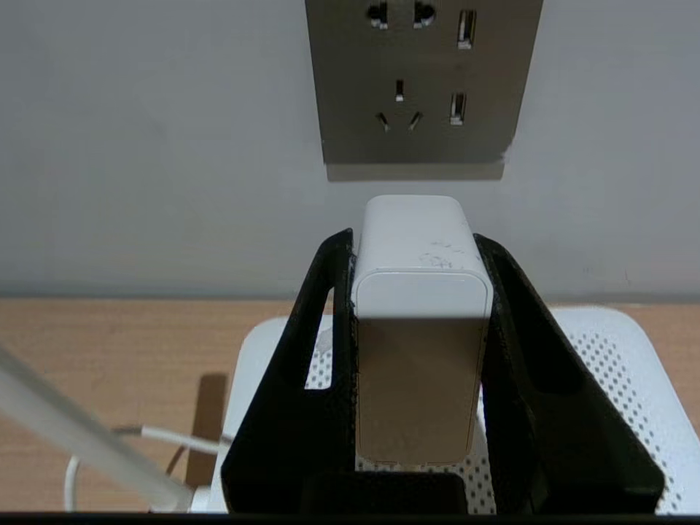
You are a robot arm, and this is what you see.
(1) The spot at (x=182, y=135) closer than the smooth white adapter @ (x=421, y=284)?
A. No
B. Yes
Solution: A
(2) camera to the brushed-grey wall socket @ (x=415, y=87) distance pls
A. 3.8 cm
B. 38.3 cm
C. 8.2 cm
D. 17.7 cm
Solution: D
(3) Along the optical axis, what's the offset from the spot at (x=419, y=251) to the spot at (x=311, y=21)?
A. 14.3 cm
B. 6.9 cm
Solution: B
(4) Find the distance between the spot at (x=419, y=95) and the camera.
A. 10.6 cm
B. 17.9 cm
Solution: B
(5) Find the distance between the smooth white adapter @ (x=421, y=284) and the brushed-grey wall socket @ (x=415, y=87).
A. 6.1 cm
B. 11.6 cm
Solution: B
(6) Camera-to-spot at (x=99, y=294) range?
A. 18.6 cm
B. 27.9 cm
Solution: B
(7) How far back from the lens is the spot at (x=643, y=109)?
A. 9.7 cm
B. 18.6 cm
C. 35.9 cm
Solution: B
